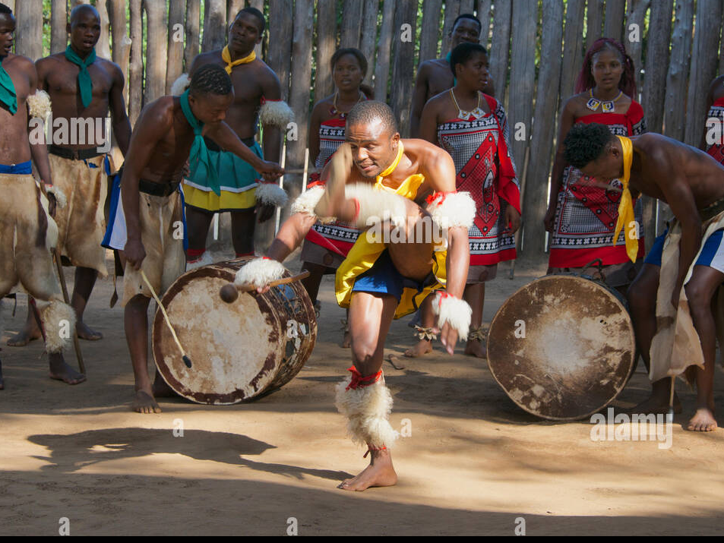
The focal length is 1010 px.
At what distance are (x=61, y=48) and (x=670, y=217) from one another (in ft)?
19.5

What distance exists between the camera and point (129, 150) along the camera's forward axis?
5559mm

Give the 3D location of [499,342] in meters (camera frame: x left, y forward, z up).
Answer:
(-0.77, 5.57, -0.39)

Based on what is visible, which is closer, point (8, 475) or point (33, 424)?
point (8, 475)

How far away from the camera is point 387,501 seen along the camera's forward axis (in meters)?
3.99

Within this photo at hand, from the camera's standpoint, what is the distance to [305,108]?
31.9 ft

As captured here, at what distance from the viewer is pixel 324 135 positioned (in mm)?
6982

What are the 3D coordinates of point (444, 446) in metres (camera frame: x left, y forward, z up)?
(-0.40, 4.91, -0.85)

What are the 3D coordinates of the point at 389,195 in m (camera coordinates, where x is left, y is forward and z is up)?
(-0.12, 4.25, 0.32)

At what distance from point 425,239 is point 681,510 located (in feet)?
4.84

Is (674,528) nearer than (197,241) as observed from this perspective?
Yes

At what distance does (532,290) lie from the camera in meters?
5.52

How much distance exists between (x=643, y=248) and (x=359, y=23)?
3814 mm

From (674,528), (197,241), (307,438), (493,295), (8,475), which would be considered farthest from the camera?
(493,295)

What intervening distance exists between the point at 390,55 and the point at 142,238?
4414mm

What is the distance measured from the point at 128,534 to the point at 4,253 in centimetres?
317

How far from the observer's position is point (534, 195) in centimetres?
929

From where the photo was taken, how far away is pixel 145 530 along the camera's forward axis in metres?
3.49

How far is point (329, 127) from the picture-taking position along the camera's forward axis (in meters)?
6.97

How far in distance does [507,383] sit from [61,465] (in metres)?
2.38

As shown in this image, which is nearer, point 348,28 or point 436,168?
point 436,168

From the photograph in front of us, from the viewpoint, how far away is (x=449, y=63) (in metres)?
7.02

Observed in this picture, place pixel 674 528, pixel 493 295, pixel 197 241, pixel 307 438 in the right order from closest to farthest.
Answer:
pixel 674 528 < pixel 307 438 < pixel 197 241 < pixel 493 295
